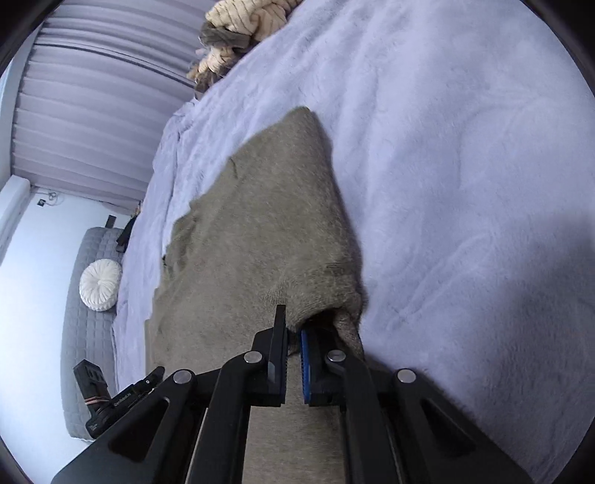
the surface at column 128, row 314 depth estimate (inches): 26.1
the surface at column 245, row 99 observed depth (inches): 9.2
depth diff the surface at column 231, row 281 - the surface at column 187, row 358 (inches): -1.4
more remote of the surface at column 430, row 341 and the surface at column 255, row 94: surface at column 255, row 94
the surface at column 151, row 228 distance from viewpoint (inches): 22.4
